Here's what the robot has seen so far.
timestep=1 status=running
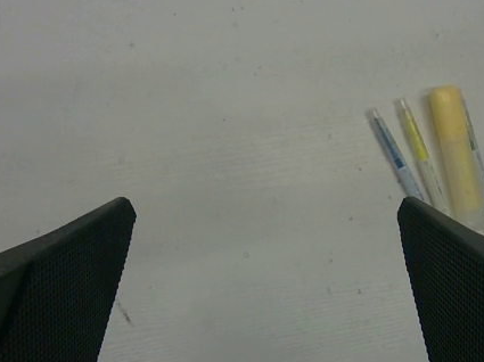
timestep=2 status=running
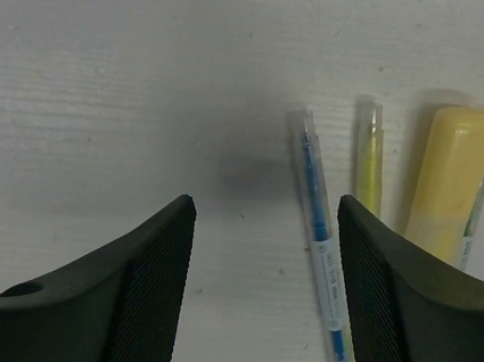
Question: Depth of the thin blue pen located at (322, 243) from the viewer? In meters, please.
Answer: 0.186 m.

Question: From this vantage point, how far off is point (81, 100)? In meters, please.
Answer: 0.158 m.

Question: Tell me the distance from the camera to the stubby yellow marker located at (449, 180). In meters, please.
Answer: 0.160 m.

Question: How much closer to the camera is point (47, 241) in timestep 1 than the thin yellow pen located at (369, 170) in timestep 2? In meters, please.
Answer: 0.060 m.

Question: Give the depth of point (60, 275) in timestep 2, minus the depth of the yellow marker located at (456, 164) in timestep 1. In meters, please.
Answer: -0.247 m.

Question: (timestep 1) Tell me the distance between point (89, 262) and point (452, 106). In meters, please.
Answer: 0.309 m.

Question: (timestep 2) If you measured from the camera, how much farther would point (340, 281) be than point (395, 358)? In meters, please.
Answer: 0.120 m.

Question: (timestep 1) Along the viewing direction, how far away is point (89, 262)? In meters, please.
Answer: 0.124 m.

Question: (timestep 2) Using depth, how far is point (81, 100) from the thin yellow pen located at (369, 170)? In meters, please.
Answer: 0.110 m.

